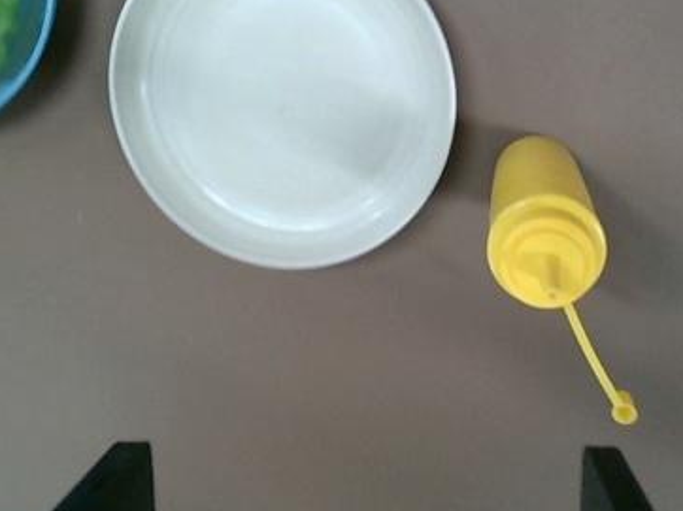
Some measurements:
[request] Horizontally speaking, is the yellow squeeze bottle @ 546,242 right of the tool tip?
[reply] yes
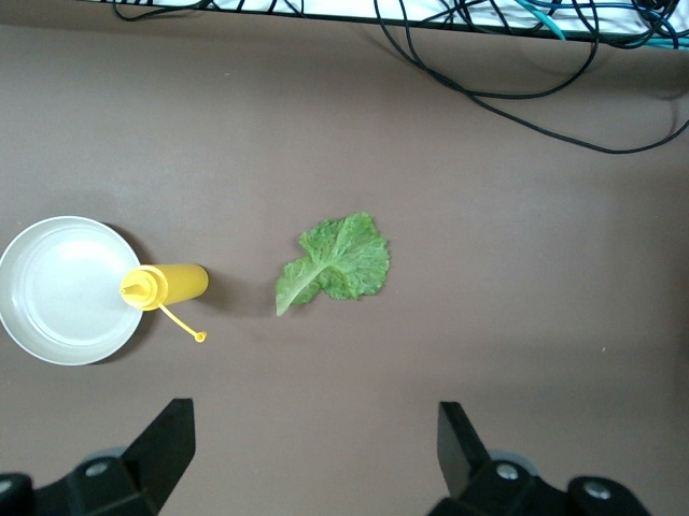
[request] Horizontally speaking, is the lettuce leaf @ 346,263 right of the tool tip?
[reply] yes
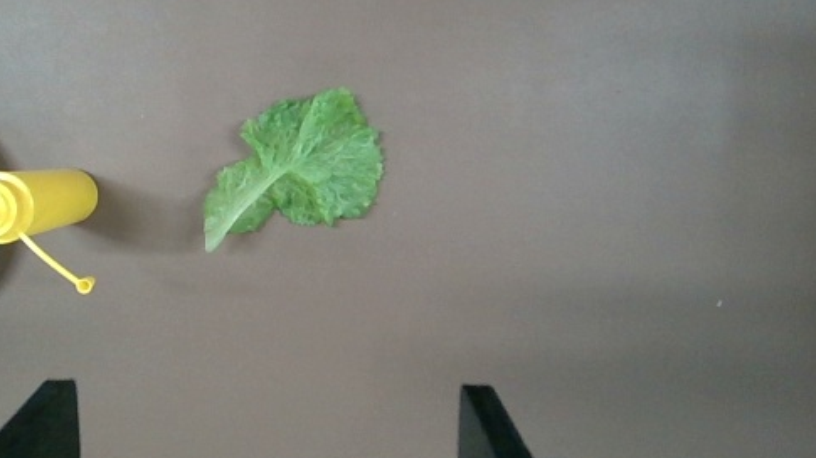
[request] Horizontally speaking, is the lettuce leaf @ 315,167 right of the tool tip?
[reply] yes
